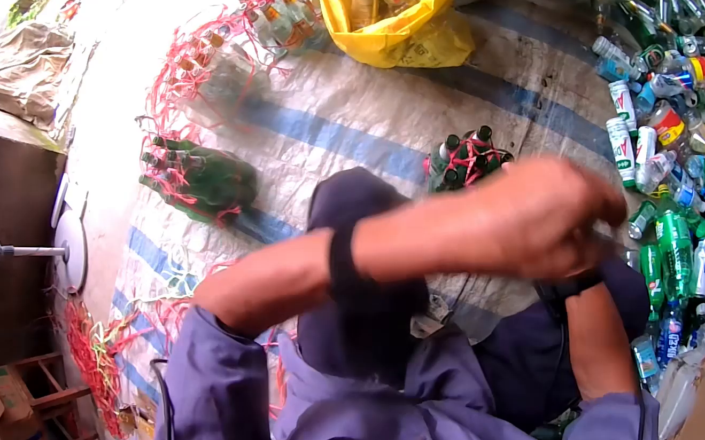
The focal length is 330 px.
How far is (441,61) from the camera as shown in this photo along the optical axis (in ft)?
2.615

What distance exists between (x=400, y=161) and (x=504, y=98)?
345 millimetres

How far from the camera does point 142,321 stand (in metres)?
1.019

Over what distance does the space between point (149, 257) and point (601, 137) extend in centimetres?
154.7

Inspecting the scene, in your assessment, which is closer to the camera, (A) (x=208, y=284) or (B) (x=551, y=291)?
(A) (x=208, y=284)

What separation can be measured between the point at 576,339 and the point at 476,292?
0.483 metres

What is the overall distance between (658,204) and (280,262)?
979 millimetres

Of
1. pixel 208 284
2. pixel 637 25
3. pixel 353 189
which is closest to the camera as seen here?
pixel 208 284

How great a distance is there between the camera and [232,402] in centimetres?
20.4

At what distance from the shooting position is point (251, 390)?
231mm

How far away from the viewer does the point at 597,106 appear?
729 mm

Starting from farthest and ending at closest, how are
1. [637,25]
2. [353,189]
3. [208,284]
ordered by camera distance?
[637,25] > [353,189] > [208,284]

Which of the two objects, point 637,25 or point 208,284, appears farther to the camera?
point 637,25

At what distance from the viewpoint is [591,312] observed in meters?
0.289

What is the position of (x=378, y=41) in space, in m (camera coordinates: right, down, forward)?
(0.048, -0.401, 0.662)

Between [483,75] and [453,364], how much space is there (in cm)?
76.3

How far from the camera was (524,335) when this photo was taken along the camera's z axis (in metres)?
0.416

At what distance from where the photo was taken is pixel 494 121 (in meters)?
0.799

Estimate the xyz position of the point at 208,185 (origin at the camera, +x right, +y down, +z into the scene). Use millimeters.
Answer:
(-368, -86, 779)

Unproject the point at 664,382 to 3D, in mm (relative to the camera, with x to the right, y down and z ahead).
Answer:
(780, 426, 472)

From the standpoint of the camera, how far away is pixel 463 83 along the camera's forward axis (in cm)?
82.5

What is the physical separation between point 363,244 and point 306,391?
1.079 feet
